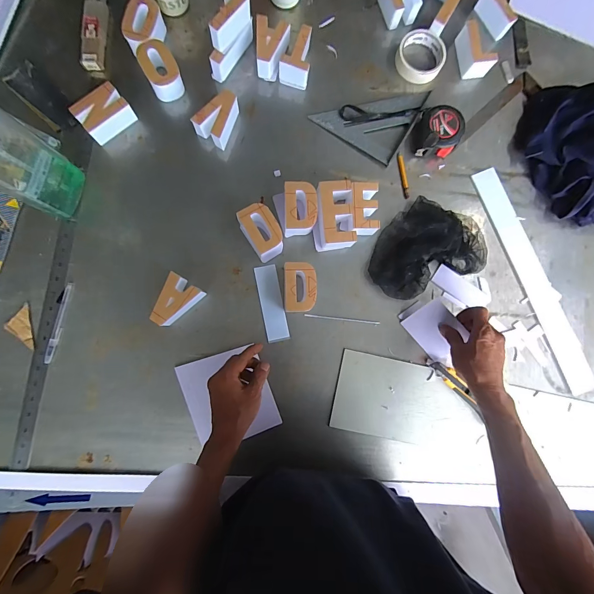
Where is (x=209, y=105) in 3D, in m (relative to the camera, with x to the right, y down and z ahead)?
(-0.150, -0.330, 0.547)

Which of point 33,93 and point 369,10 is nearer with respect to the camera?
point 33,93

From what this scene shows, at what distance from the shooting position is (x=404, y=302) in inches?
22.94

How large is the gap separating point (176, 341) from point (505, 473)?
1.708 ft

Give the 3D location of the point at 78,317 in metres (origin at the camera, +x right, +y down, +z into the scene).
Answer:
(-0.371, 0.035, 0.541)

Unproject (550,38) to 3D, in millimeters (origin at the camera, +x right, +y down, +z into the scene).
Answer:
(515, -525, 645)

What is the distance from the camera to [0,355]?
51.9cm

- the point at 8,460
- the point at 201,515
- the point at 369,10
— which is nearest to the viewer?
the point at 201,515

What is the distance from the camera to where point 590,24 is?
672 millimetres

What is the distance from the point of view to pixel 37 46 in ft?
1.873

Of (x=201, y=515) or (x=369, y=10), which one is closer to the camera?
(x=201, y=515)

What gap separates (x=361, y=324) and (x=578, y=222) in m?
0.465

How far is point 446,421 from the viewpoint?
1.897 ft

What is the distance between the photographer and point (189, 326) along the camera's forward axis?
555 mm

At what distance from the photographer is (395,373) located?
57.3 cm

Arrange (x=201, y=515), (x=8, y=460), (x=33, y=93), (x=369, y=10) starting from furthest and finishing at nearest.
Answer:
(x=369, y=10), (x=33, y=93), (x=8, y=460), (x=201, y=515)

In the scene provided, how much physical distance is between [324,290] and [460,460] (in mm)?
389

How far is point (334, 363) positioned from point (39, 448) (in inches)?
19.76

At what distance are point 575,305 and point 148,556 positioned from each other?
2.581ft

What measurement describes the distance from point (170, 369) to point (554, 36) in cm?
99.5

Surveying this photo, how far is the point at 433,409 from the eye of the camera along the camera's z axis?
0.576 metres

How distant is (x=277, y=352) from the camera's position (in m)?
0.559

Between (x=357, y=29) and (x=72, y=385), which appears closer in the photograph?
(x=72, y=385)
